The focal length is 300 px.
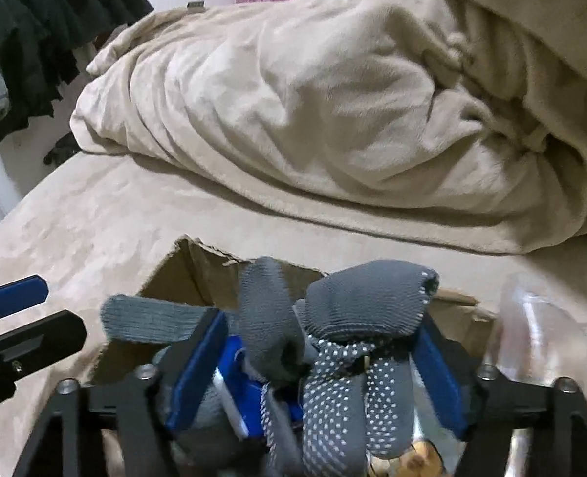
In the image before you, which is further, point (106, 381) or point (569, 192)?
point (569, 192)

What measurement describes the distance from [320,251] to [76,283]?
268 millimetres

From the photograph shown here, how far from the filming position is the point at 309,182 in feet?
0.910

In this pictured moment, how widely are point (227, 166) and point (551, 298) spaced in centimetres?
34.6

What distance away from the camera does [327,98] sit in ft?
0.700

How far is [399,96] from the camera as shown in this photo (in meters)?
0.198

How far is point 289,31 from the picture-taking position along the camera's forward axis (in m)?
0.239

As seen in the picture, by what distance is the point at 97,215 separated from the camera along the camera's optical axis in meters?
0.359

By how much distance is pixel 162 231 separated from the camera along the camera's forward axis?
30.9 cm

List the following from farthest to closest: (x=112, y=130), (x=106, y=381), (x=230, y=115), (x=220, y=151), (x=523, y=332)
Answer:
(x=112, y=130)
(x=220, y=151)
(x=230, y=115)
(x=106, y=381)
(x=523, y=332)

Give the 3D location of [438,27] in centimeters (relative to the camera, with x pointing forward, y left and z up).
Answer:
(18.5, -11.8, 17.8)

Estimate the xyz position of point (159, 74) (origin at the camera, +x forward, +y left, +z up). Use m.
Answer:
(0.357, 0.197, 0.232)

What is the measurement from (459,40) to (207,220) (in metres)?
0.300

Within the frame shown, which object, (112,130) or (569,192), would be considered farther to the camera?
(112,130)

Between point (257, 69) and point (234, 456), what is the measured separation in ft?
1.015

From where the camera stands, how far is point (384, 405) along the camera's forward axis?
0.085 meters

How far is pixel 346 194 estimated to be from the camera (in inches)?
10.54

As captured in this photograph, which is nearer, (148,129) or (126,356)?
(126,356)

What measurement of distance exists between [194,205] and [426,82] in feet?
0.889

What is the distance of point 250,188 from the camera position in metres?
0.308

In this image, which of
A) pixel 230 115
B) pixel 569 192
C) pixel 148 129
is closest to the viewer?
pixel 569 192

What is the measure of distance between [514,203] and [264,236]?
23.4 centimetres

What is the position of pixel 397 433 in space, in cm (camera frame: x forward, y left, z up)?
(7.8, -3.2, -6.3)
